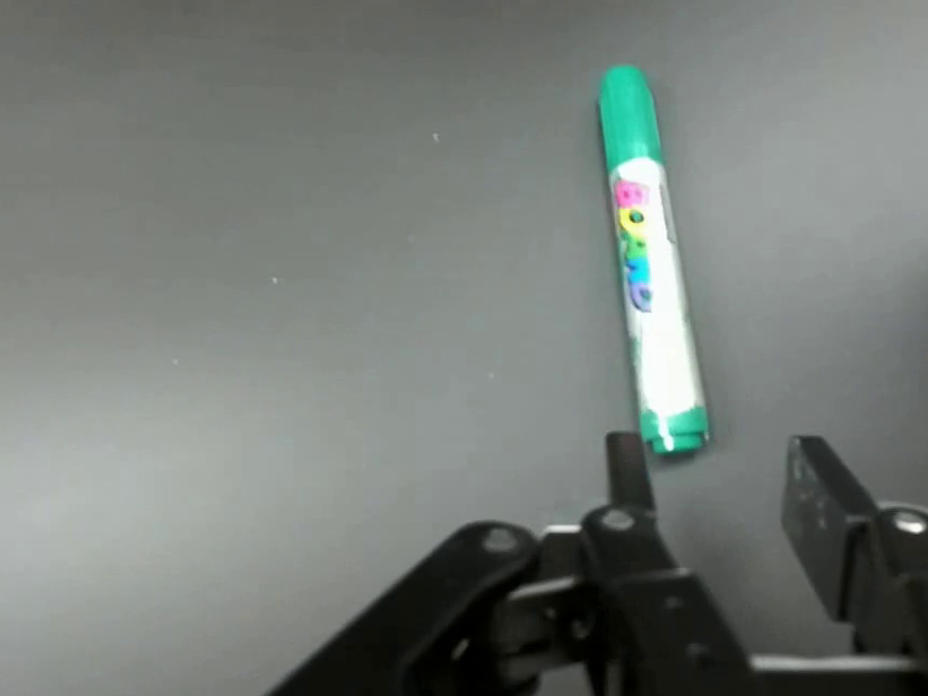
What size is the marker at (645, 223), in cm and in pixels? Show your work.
Physical span: about 12.2 cm
Endpoints: (623, 65), (678, 453)
Span in the image = sqrt((678 - 623)^2 + (453 - 65)^2) = 392 px
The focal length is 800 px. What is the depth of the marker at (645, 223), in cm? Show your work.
Distance from the camera = focal length * physical span / span in the image = 800 * 12.2 / 392 = 24.9 cm
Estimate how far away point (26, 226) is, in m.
0.274
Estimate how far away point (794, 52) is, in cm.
25.3
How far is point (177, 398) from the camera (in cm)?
26.3
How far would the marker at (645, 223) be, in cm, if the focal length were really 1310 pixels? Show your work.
Distance from the camera = focal length * physical span / span in the image = 1310 * 12.2 / 392 = 40.8 cm
